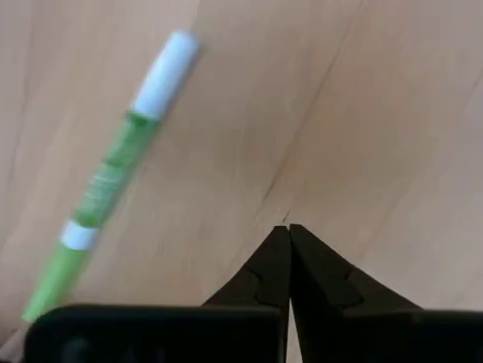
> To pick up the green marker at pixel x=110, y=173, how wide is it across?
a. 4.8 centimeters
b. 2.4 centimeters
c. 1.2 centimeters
c
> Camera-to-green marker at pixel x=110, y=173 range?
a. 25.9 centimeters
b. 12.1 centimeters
b
